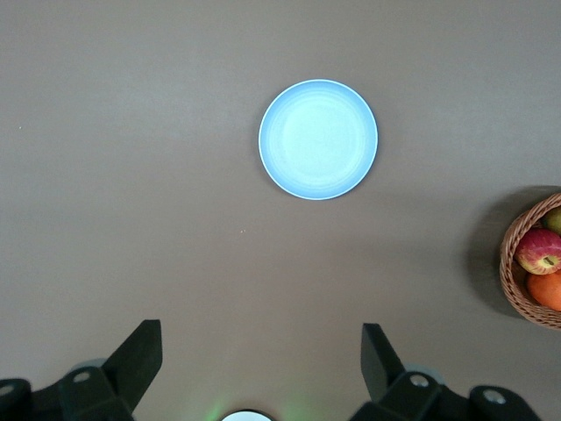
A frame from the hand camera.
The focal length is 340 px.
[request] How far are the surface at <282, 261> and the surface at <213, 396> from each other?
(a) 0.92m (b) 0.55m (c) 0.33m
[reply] c
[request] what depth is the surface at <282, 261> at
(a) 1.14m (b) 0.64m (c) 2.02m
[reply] b
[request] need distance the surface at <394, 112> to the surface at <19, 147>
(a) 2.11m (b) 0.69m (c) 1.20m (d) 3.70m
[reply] b
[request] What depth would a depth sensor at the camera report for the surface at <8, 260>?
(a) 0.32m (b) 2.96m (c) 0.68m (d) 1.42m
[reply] c
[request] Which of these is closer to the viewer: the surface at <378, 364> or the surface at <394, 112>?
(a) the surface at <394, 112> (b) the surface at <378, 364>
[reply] b
